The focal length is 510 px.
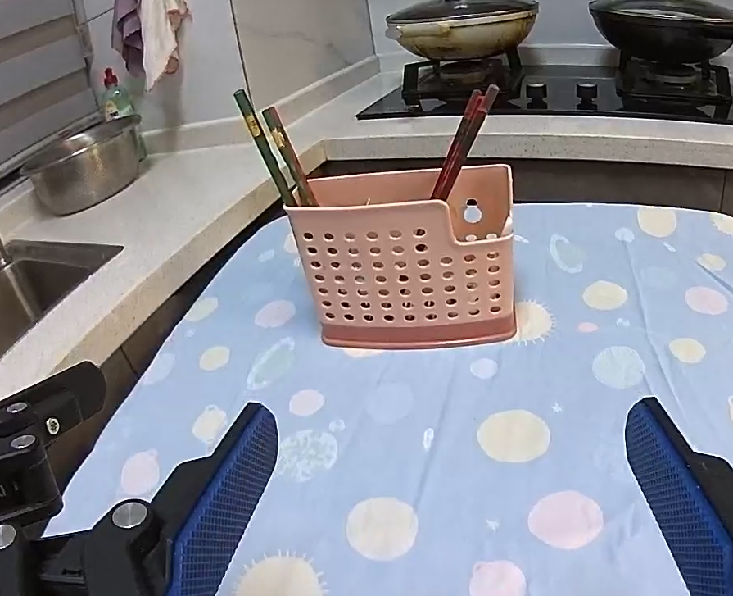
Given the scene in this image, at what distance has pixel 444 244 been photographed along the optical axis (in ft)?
1.29

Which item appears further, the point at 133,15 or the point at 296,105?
the point at 296,105

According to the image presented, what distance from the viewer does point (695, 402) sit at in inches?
13.05

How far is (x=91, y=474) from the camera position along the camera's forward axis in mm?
395

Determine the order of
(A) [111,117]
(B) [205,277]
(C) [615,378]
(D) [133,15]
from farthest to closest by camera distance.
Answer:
(A) [111,117] → (D) [133,15] → (B) [205,277] → (C) [615,378]

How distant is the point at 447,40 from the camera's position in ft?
2.81

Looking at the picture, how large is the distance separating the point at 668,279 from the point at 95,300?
0.63m

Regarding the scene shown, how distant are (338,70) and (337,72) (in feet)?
0.06

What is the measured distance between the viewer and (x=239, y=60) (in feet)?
2.75

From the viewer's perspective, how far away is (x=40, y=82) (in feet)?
2.89

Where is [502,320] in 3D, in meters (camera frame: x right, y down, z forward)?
(0.120, 0.020, 0.439)

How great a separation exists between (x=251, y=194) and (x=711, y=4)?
2.978ft

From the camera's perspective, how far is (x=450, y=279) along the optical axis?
0.42 m

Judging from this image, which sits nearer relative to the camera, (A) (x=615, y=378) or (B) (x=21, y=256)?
(A) (x=615, y=378)

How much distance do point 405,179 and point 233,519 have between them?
37.3 centimetres

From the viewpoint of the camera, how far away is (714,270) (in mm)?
454

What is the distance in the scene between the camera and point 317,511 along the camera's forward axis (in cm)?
33.7

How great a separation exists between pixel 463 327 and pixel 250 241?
1.216 feet

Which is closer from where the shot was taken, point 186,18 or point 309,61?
point 186,18

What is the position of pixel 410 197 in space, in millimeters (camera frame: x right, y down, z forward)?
(38, -88, 441)

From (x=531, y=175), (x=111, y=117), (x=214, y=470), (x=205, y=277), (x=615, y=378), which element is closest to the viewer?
(x=214, y=470)

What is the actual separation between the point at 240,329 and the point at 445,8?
0.73m

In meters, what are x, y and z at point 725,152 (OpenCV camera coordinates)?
(0.516, -0.213, 0.583)
